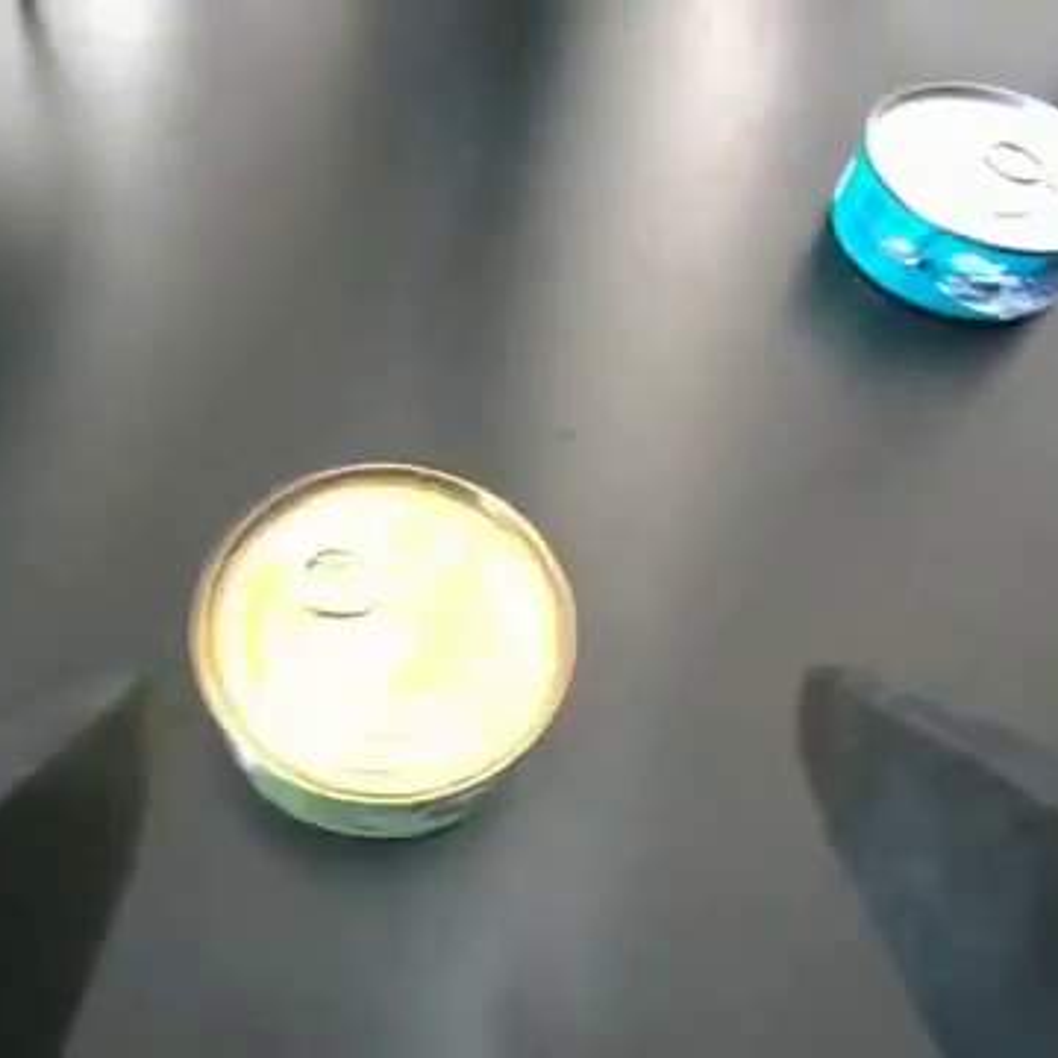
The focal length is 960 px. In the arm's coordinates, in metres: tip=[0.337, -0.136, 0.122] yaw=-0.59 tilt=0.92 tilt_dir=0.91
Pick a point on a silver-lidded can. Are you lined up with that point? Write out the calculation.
Silver-lidded can: at (985, 189)
Where the gripper would land, going straight down: (392, 923)
Error right in the picture ≈ 0.191 m
Error up in the picture ≈ 0.218 m
Picture right, in the arm's axes = (cos(yaw), sin(yaw)) = (cos(-0.59), sin(-0.59)) = (0.831, -0.556)
Picture up, in the arm's axes = (-sin(yaw), cos(yaw)) = (0.556, 0.831)
Move = error right × picture right + error up × picture up = 0.191 × (0.831, -0.556) + 0.218 × (0.556, 0.831) = (0.280, 0.075) m
Goal = tip + move = (0.337, -0.136) + (0.280, 0.075) = (0.617, -0.061) m
Distance to move = √(0.280² + 0.075²) = 0.290 m
Lined up (within 0.02 m)? 0.290 ≥ 0.02, so no
